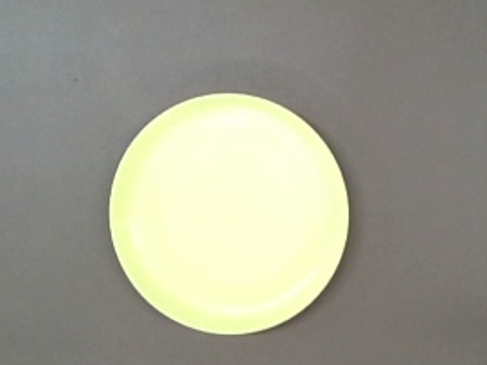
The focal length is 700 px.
The physical width of the yellow plate at [229, 214] comes out to 18.9cm.
